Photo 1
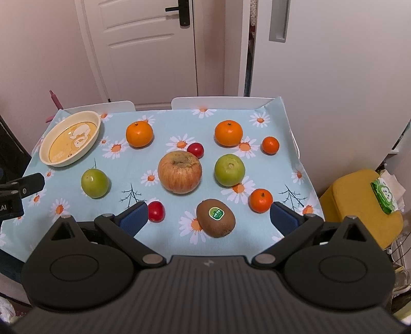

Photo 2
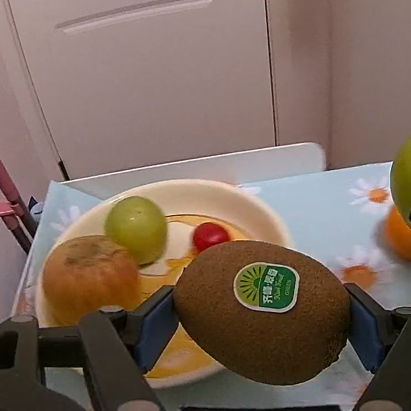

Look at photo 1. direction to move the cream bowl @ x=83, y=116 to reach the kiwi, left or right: right
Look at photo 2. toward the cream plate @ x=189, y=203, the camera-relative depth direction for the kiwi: farther
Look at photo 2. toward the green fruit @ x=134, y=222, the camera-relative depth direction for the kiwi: farther
